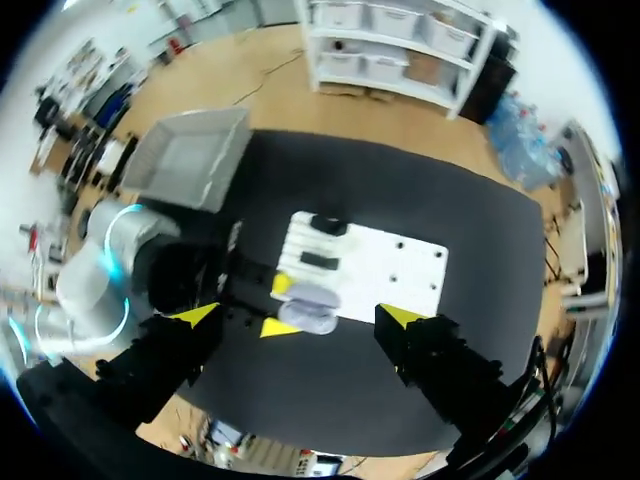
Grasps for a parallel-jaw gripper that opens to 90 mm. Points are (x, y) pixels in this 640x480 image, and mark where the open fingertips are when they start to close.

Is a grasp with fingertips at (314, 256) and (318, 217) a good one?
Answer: No

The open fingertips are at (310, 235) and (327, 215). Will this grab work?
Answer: Yes

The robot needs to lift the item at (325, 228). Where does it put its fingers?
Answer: [[325, 241], [331, 216]]

